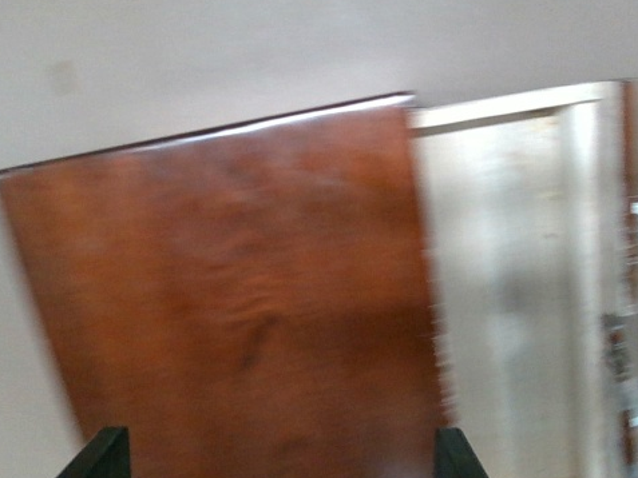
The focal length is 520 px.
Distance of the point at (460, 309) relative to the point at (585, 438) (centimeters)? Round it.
14 centimetres
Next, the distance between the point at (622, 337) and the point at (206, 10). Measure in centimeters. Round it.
43 centimetres
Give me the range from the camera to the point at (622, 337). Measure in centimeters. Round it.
35 centimetres
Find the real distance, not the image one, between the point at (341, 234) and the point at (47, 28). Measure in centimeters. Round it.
39 centimetres
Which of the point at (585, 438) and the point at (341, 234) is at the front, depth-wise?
the point at (341, 234)
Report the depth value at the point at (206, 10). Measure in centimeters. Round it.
47 centimetres
